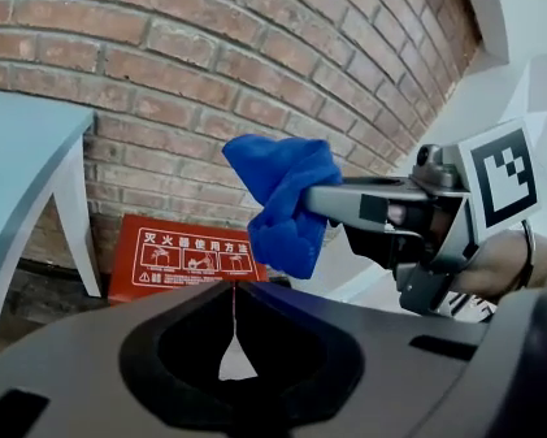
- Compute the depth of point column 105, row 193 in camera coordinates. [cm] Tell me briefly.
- Its depth is about 35.5 cm.
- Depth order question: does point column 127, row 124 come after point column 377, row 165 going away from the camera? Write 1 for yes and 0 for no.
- 0
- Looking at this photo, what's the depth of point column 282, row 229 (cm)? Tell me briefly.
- Its depth is about 16.6 cm.
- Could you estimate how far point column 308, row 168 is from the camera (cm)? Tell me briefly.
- Roughly 17.2 cm from the viewpoint.
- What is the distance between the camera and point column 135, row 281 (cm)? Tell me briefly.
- Maybe 31.6 cm.
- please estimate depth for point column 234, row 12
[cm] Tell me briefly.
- Approximately 20.1 cm.
